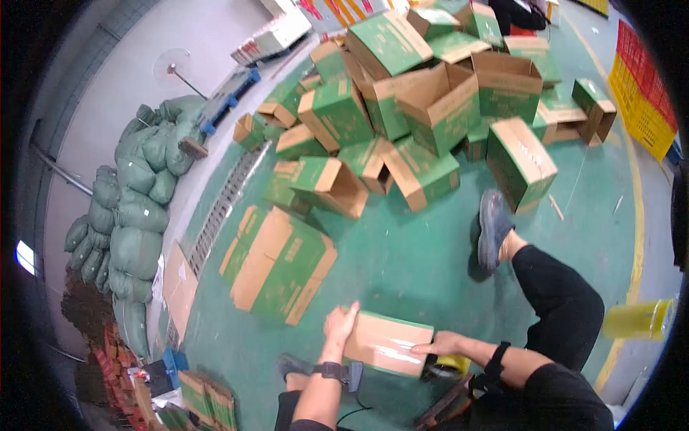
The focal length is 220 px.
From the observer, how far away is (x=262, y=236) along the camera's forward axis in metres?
0.705

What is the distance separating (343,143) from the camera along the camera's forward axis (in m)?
0.859

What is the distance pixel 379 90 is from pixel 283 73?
6.719 ft

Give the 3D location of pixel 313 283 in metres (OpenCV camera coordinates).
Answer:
(-0.151, 0.254, 0.813)

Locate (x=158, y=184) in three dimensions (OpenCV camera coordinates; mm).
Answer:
(-2436, -405, 1954)

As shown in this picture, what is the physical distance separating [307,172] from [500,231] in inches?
26.02

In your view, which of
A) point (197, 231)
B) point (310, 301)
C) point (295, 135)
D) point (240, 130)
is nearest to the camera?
point (310, 301)

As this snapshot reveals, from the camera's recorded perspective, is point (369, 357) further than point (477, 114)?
No

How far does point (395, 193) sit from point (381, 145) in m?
0.190

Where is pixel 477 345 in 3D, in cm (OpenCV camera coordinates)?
(22.9, 23.5, 30.7)

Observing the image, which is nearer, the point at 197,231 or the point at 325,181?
the point at 325,181

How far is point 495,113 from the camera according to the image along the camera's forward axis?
59.9cm

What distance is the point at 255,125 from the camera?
4.837ft

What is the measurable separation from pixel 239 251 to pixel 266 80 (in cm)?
223.8

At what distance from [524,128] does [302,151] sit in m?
0.889

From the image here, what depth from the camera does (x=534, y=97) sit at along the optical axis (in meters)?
0.451

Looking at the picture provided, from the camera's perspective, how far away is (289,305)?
77.8cm

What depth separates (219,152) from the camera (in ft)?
6.117

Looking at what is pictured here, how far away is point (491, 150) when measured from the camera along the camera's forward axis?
62.9cm

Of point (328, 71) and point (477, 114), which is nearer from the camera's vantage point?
point (477, 114)

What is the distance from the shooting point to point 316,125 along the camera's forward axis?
2.431ft

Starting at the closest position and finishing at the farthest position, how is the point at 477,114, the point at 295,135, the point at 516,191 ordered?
the point at 516,191 → the point at 477,114 → the point at 295,135

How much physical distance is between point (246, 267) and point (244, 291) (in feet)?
0.288
